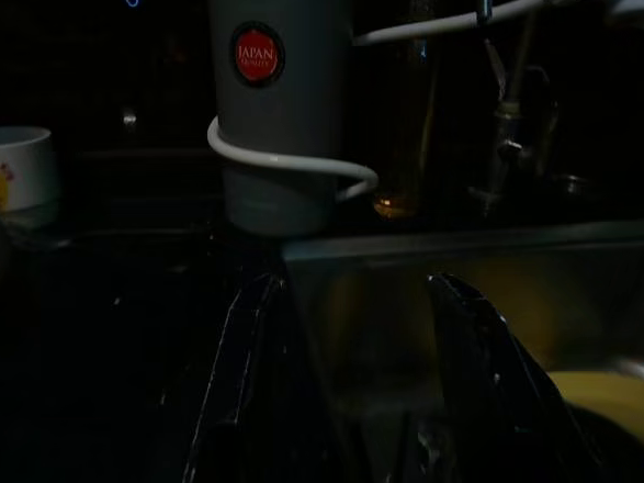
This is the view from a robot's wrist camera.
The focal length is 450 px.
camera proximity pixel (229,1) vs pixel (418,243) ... pixel (229,1)
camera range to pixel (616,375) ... 53cm
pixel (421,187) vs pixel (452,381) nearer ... pixel (452,381)
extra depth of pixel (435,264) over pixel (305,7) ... 12cm
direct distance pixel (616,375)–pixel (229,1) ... 57cm
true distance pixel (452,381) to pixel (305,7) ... 32cm
